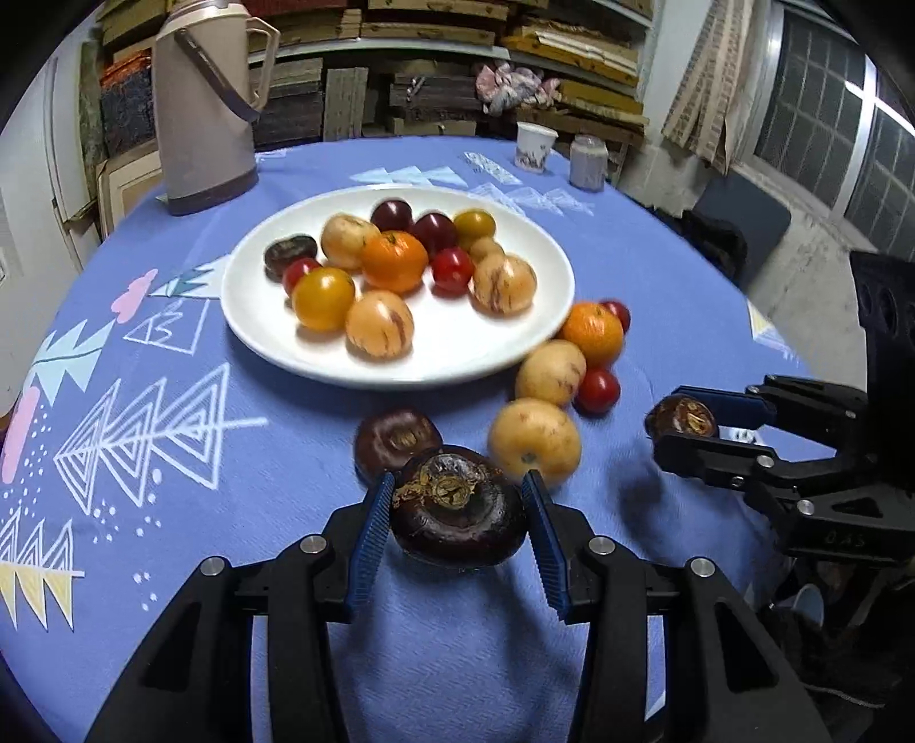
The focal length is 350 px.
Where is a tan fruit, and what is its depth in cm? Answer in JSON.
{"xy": [532, 434], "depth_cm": 14.9}
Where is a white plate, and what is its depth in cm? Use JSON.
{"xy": [458, 344], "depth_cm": 21.6}
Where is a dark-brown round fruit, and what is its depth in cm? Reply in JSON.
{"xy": [456, 509], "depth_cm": 10.5}
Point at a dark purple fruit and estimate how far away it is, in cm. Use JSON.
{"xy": [284, 251], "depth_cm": 22.5}
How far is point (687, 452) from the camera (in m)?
0.12
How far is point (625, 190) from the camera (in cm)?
154.9
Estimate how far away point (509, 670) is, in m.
0.11
